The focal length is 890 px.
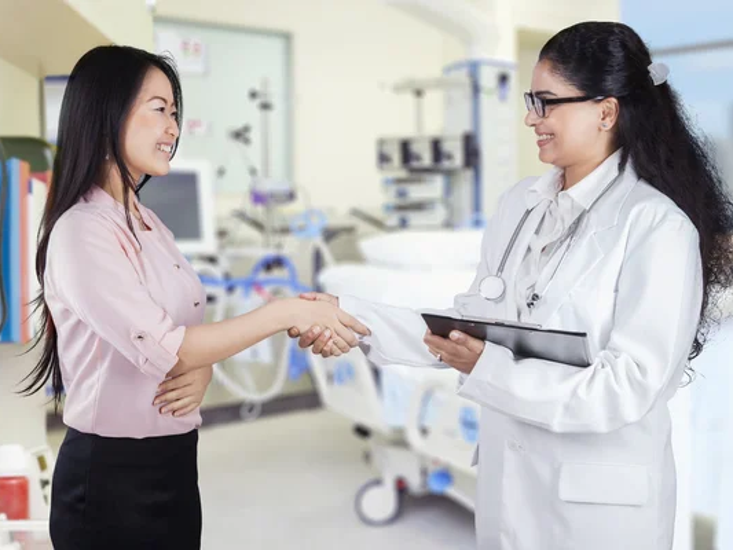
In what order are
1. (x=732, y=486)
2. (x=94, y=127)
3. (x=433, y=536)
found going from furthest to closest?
(x=433, y=536)
(x=732, y=486)
(x=94, y=127)

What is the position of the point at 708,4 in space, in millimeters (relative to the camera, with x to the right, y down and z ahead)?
(1896, -1497, 4920)

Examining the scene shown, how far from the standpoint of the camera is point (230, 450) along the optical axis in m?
4.47

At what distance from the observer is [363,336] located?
1634 millimetres

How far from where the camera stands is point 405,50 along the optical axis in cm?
619

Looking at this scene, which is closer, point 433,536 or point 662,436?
point 662,436

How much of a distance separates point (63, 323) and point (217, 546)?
6.81ft

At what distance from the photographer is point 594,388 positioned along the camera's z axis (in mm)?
1257

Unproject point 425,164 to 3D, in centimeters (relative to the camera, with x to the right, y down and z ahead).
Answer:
(32, -60, 485)

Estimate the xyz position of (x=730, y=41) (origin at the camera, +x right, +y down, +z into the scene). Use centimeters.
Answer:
(189, -121, 460)

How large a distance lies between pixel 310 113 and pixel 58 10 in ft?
14.1

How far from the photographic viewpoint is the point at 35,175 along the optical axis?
183 centimetres

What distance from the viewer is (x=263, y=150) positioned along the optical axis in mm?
5446

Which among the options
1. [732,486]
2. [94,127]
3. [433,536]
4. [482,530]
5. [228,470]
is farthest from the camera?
[228,470]

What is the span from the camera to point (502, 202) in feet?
5.31

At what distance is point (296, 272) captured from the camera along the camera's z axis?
16.7 ft

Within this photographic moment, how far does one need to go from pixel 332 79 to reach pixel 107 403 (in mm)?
4708

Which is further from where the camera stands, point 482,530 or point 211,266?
point 211,266

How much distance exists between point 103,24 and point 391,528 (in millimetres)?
2351

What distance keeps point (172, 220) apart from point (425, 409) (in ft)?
6.03

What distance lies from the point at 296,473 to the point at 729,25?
335cm

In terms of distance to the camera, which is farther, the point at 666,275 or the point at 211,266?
the point at 211,266

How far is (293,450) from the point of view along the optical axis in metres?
4.48
